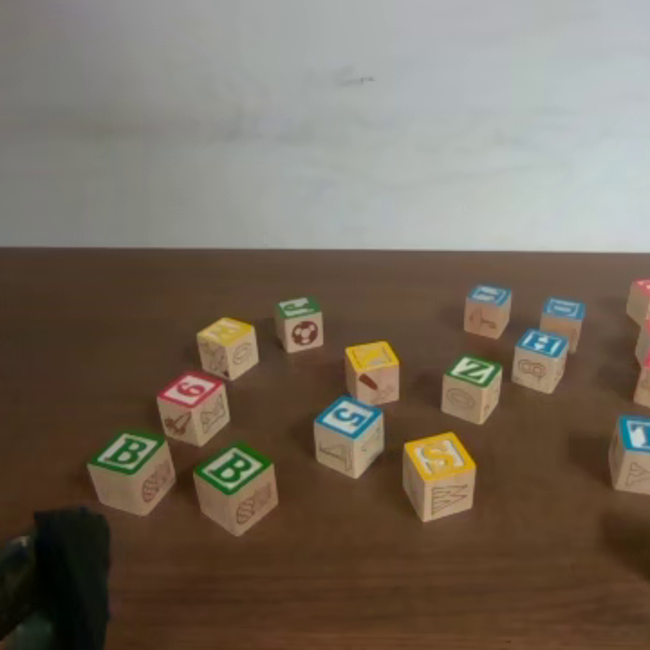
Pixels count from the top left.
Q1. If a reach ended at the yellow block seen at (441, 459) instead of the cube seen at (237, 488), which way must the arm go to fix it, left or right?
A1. left

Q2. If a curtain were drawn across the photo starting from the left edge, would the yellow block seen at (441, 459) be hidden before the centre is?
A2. no

